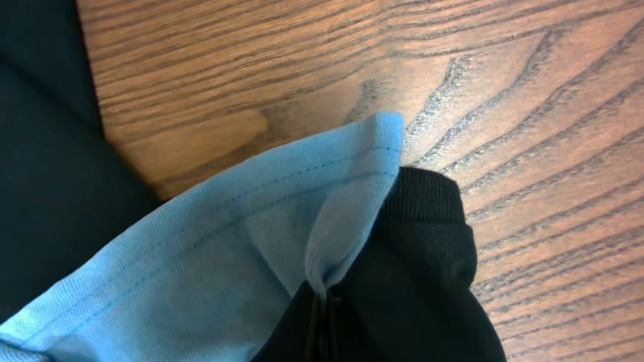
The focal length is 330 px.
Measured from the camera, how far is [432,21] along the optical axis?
0.360 feet

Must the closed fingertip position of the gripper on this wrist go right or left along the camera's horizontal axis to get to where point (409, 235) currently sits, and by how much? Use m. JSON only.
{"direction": "right", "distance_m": 0.028}

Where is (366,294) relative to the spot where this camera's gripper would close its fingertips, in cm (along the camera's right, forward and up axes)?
(1.5, 1.1, -0.3)

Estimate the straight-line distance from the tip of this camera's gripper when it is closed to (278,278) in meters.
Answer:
0.019

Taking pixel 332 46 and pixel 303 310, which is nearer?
pixel 303 310

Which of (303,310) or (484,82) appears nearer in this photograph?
(303,310)

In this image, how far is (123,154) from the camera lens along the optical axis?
0.397ft

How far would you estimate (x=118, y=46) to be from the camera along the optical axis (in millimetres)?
120

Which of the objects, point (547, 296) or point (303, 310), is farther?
point (547, 296)

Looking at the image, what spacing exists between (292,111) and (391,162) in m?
0.040

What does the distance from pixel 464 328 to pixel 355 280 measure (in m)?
0.038

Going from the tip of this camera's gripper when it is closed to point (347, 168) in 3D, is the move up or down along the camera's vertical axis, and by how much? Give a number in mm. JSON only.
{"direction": "up", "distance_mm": 38}

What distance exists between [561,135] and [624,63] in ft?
0.096

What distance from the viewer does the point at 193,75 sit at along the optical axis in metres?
0.118

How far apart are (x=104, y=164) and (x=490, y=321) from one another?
145 millimetres

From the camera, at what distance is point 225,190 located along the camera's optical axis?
0.355ft

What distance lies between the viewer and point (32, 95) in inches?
4.52

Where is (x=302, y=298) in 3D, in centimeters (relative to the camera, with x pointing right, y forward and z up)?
(-0.5, 8.1, -2.9)

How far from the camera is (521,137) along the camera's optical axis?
0.108 meters

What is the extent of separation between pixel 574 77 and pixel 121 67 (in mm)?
158

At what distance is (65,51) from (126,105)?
28mm

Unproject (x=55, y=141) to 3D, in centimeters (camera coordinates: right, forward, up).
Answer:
(-9.5, 11.4, 1.4)

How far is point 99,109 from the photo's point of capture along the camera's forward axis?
4.78 inches

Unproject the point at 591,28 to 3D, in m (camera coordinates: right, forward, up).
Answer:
(0.087, 0.105, 0.050)

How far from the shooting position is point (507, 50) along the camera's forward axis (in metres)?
0.108
